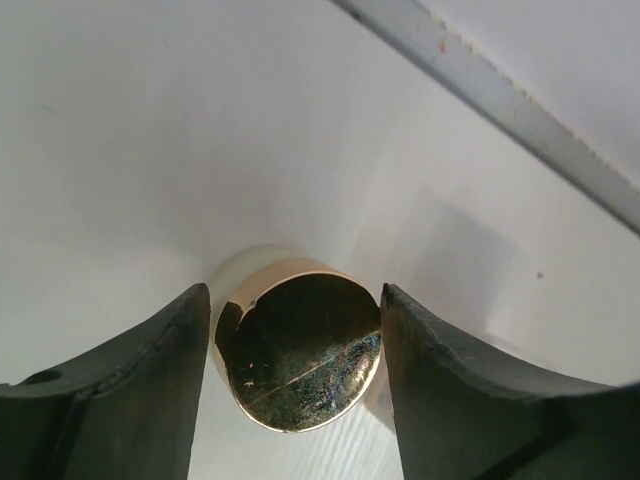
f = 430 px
What's the distance to point column 307, row 107 from the camera position? 16.9 centimetres
what depth is point column 440, row 403 at 8.2 centimetres
hey which is further back, point column 145, row 330 or point column 70, row 63 Point column 70, row 63
Of point column 453, row 261 and point column 268, row 163, which lies nearer to the camera? Point column 268, row 163
Measure how far point column 453, row 261 and point column 145, row 330 are from each other. 15.9 centimetres
distance from camera to point column 217, row 425? 17.4 centimetres
